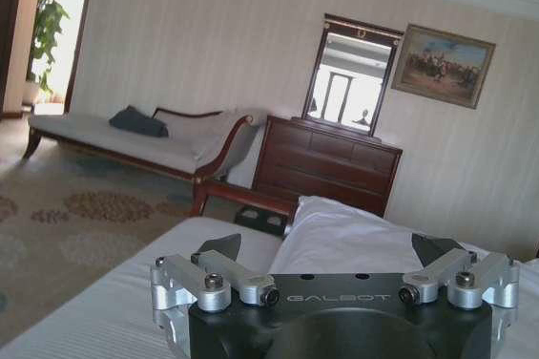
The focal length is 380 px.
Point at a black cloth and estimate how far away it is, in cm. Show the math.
Position in the image: (130, 118)
Edge pixels: (115, 115), (166, 127)
Size in the image = √((166 - 115)² + (127 - 115)²) = 52 px
Physical size ≈ 44.7 cm
Depth = focal length × physical size / size in the image = 380 × 44.7 / 52 = 326.7 cm
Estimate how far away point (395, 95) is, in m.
3.49
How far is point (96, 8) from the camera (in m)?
3.62
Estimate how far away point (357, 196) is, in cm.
316.7
